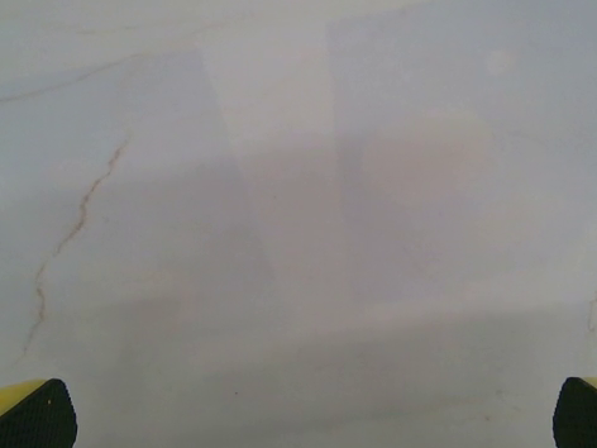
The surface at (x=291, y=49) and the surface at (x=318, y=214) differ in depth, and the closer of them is the surface at (x=318, y=214).
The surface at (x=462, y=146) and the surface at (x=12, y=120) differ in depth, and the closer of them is the surface at (x=462, y=146).
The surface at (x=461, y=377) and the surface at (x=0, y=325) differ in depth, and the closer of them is the surface at (x=461, y=377).
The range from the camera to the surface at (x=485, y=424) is 13.4 cm.
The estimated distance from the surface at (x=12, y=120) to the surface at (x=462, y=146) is 20.8 cm.
